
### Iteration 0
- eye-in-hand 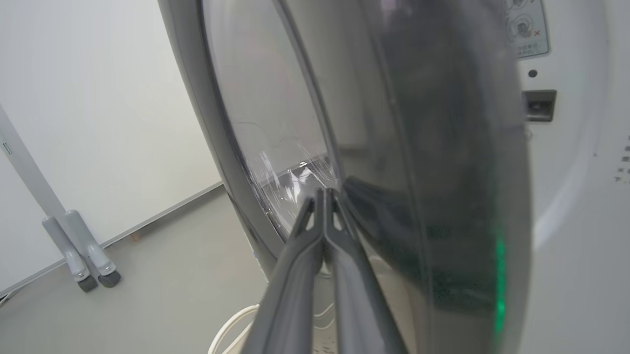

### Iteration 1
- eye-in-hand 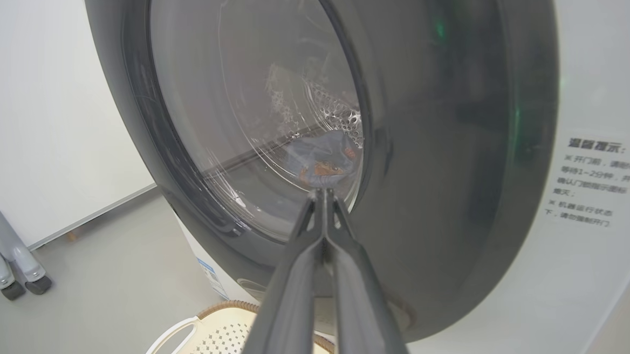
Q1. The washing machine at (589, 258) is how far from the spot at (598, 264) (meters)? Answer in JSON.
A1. {"value_m": 0.007}

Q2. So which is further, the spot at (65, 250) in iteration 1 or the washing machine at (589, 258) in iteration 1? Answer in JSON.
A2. {"value": "spot at (65, 250) in iteration 1"}

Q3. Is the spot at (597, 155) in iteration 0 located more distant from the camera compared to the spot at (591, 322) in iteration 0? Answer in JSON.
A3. {"value": false}

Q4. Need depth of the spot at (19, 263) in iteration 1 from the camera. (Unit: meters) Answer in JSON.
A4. {"value_m": 0.757}

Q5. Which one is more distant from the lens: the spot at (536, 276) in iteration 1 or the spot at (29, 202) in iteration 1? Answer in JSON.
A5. {"value": "spot at (29, 202) in iteration 1"}

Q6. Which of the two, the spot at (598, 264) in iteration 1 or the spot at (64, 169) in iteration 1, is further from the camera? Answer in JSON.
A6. {"value": "spot at (64, 169) in iteration 1"}

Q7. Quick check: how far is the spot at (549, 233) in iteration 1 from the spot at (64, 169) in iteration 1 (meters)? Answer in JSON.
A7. {"value_m": 1.234}

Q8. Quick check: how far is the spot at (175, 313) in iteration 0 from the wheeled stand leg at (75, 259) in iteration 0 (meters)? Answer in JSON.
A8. {"value_m": 0.514}

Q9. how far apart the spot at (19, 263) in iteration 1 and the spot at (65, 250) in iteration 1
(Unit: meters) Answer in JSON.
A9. {"value_m": 0.204}

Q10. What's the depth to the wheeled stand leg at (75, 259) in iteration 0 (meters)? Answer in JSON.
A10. {"value_m": 0.893}

